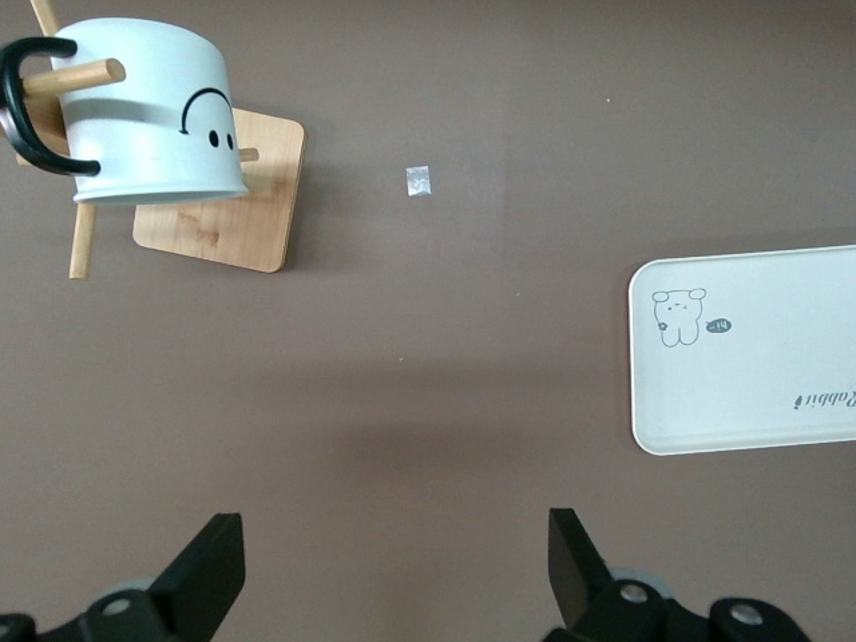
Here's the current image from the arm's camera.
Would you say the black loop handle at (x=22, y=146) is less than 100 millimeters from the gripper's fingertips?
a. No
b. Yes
a.
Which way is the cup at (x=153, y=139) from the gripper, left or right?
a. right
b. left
b.
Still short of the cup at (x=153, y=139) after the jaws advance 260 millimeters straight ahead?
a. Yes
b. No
b.
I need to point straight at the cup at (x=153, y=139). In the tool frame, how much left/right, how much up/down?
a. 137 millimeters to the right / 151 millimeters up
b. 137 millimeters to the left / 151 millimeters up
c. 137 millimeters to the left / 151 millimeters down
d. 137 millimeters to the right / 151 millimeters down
b.
